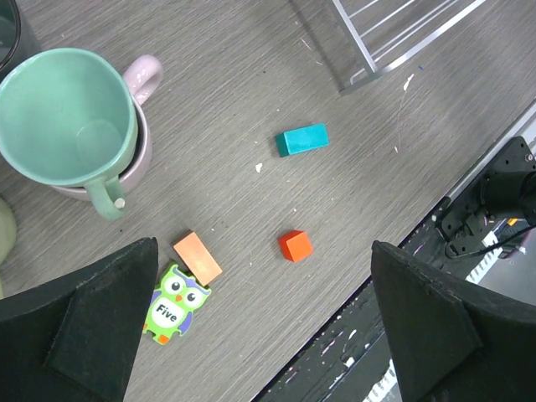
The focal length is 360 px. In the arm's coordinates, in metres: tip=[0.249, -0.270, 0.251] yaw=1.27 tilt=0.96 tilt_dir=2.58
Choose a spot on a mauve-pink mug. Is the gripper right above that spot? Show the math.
Mauve-pink mug: at (146, 75)
Spot straight below the gripper: (188, 230)
Gap right in the picture ~ -0.043 m
Gap up in the picture ~ 0.123 m
Picture right, in the arm's axes = (cos(yaw), sin(yaw)) = (cos(1.27), sin(1.27)) = (0.296, 0.955)
Picture up, in the arm's axes = (-sin(yaw), cos(yaw)) = (-0.955, 0.296)
Move = gap right * picture right + gap up * picture up = -0.043 * (0.296, 0.955) + 0.123 * (-0.955, 0.296) = (-0.130, -0.005) m
Target = tip + move = (0.249, -0.270) + (-0.130, -0.005) = (0.119, -0.275) m
Distance to move = sqrt((-0.130)**2 + (-0.005)**2) = 0.130 m
Lined up (within 0.02 m)? 0.130 >= 0.02, so no
